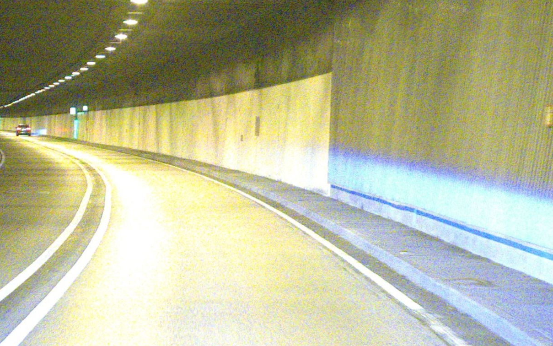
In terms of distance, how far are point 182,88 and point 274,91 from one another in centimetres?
3262

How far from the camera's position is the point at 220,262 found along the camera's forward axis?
18017mm

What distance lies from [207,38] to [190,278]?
45106mm

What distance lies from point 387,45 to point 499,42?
9.42 meters

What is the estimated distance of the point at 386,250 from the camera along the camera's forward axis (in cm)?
1949

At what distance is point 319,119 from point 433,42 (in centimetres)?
1484

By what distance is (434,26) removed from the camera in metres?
22.3

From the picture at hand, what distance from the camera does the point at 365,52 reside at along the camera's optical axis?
1165 inches

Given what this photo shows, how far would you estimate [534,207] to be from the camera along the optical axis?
51.1 feet

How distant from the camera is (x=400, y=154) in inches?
986

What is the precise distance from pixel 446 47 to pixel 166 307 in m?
8.96

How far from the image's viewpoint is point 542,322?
11.4 metres

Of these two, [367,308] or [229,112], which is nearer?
[367,308]

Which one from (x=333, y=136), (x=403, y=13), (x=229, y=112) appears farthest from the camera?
(x=229, y=112)

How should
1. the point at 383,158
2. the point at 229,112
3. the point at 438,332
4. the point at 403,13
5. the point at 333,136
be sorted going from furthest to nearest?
the point at 229,112, the point at 333,136, the point at 383,158, the point at 403,13, the point at 438,332

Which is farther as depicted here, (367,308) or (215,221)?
(215,221)

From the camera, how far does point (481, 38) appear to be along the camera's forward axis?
18.6 m

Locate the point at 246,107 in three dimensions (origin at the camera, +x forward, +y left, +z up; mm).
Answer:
(54732, 1037, 2279)

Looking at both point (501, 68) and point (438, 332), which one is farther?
point (501, 68)

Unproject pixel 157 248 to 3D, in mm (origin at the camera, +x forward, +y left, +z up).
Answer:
(20069, 1524, -962)

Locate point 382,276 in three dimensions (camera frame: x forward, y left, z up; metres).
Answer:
(16.29, -1.10, -1.07)

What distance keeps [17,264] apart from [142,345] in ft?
22.1

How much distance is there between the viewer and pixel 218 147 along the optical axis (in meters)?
63.0
